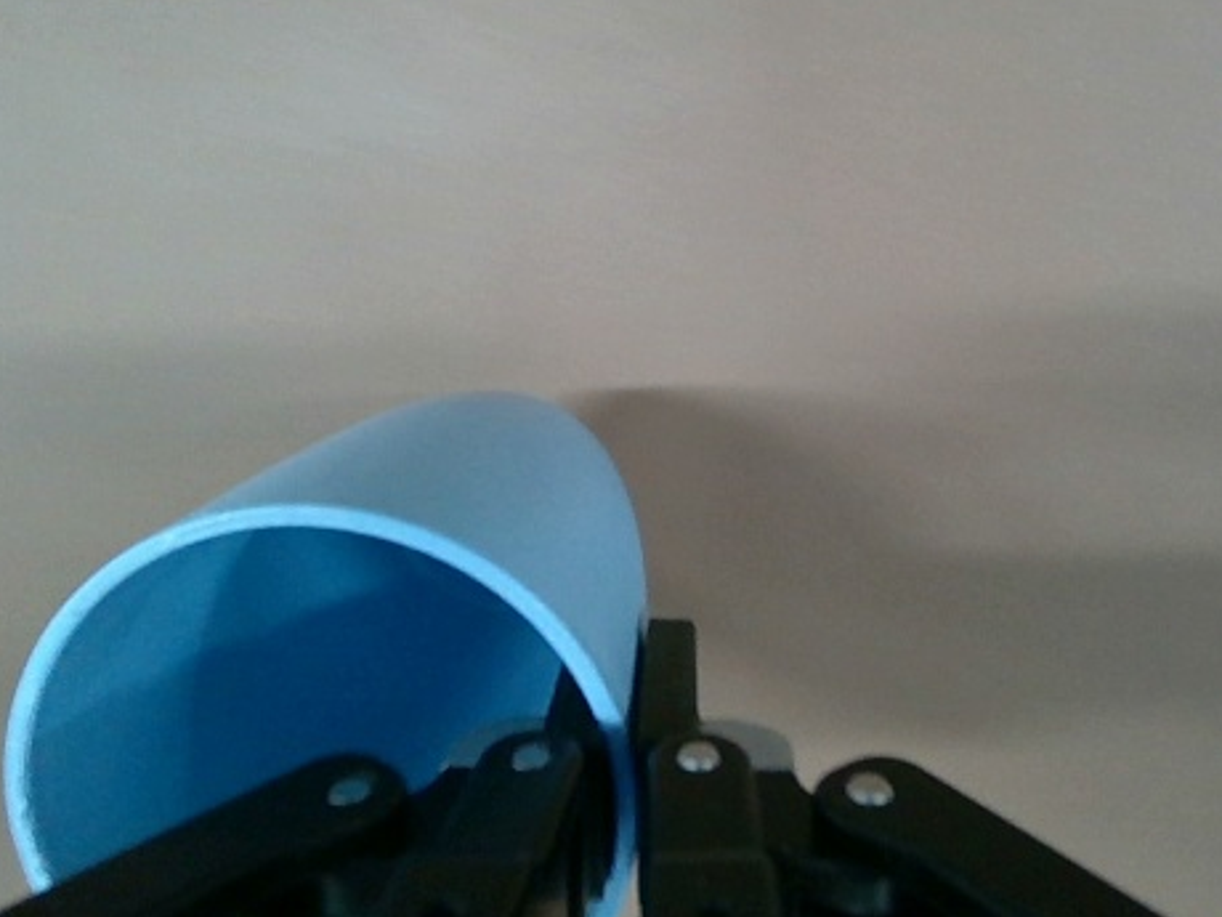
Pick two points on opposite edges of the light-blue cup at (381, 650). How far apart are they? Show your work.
True size ≈ 7.3 cm
Endpoints: (54, 621), (634, 673)
Size in pixels = √((634 − 54)² + (673 − 621)²) = 582 px
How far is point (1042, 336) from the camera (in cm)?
23.9
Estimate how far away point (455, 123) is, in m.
0.256
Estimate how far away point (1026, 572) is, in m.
0.247
